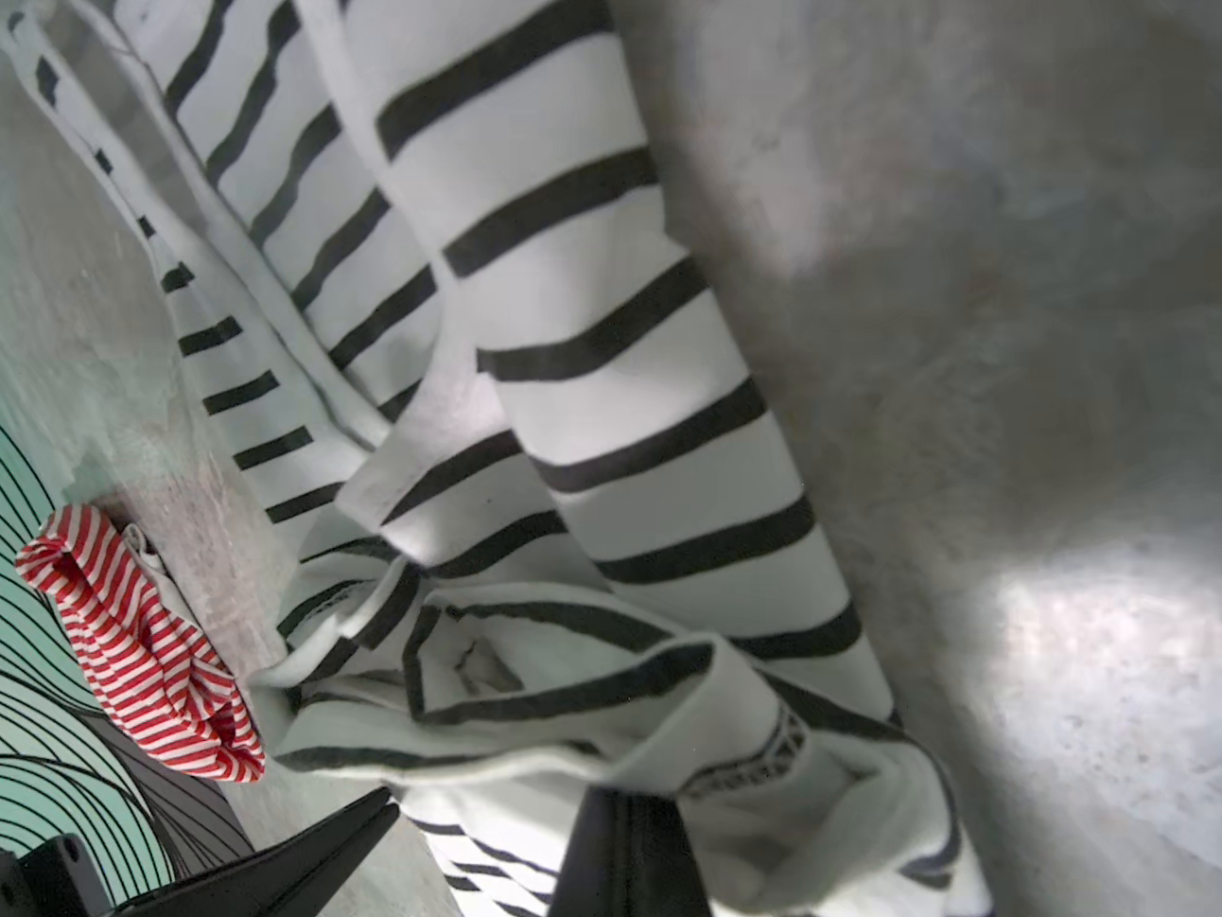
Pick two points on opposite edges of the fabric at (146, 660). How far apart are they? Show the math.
Actual size ≈ 17.9 cm
Edge pixels: (53, 514), (222, 780)
Size in pixels = sqrt((222 - 53)^2 + (780 - 514)^2) = 315 px
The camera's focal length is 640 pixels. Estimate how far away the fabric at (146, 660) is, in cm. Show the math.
Depth = focal length * actual size / size in pixels = 640 * 17.9 / 315 = 36.4 cm
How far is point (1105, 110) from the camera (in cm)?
6.3
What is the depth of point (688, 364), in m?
0.09
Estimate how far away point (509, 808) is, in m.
0.11
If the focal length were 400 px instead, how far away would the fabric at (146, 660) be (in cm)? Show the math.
Depth = focal length * actual size / size in pixels = 400 * 17.9 / 315 = 22.7 cm
